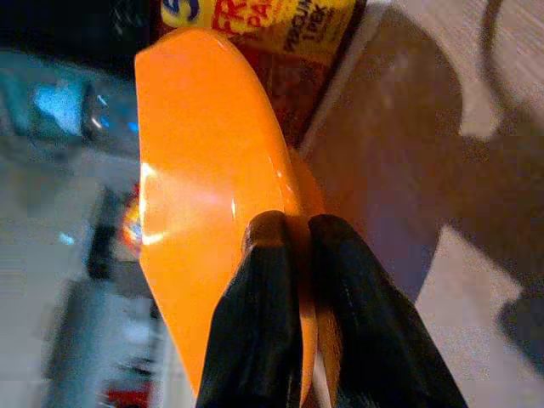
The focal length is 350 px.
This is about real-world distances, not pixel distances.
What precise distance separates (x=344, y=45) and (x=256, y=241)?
0.157 meters

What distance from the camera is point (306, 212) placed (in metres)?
0.095

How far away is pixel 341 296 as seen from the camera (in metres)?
0.066

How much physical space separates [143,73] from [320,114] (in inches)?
4.21

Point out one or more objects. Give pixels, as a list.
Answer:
- wide orange plastic bowl [212,195]

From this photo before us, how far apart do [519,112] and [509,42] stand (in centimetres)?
2.2

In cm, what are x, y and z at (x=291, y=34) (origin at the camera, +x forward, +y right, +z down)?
(19.0, 1.2, -9.1)

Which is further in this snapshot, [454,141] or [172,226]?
[172,226]

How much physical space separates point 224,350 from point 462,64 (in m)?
0.115

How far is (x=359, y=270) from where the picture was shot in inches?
2.67

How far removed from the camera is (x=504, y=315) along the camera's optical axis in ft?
0.297

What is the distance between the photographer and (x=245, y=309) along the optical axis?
0.063 metres

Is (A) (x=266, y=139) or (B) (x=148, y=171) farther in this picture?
(B) (x=148, y=171)

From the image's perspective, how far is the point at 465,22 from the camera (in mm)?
114

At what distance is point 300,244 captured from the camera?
0.289 feet

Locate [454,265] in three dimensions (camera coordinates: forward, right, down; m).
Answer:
(0.106, 0.057, 0.020)

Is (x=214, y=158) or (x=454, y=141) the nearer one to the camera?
(x=454, y=141)

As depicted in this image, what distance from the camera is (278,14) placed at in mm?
181
